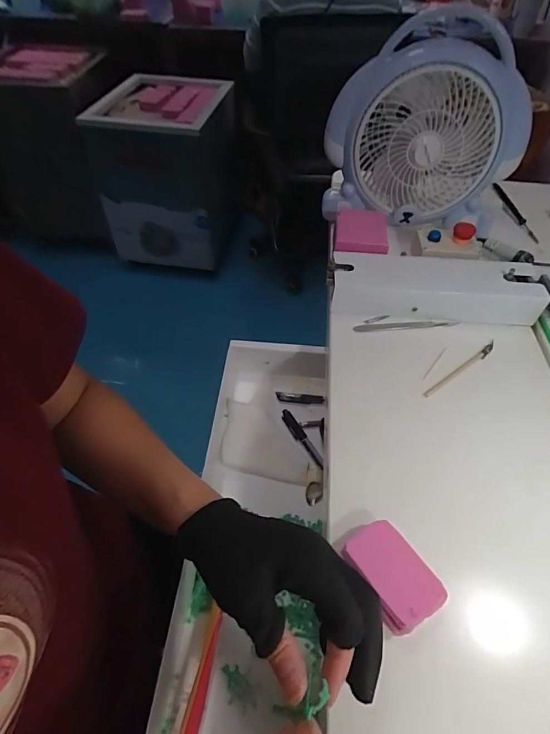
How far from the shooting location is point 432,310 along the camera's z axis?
0.50 m

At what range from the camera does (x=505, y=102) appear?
53.1cm

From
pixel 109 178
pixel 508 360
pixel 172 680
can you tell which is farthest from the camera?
pixel 109 178

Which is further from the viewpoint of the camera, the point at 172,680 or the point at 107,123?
the point at 107,123

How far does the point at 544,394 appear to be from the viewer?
20.60 inches

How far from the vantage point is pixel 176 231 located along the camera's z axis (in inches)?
61.89

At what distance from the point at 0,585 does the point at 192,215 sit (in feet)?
4.85

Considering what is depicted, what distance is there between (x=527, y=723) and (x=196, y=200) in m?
1.54

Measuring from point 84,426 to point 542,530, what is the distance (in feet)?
2.02

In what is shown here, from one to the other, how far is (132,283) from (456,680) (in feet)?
5.69

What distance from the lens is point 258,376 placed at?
577mm

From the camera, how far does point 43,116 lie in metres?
1.40

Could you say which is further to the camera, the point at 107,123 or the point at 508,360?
the point at 107,123

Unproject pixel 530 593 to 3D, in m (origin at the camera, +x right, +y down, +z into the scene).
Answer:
(0.363, 0.323, 0.573)

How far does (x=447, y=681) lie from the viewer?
59.0 cm

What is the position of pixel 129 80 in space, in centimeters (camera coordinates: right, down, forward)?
(-60.0, -118.4, 166.5)

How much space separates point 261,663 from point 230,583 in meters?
0.19

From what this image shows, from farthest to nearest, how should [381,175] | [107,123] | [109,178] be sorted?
[109,178], [107,123], [381,175]

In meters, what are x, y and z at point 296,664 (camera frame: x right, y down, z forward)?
(0.012, 0.165, 0.223)

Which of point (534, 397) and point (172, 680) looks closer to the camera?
point (172, 680)

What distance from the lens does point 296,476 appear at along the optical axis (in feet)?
1.63

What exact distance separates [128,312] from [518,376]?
1.69m

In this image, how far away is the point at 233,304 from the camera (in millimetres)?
1752
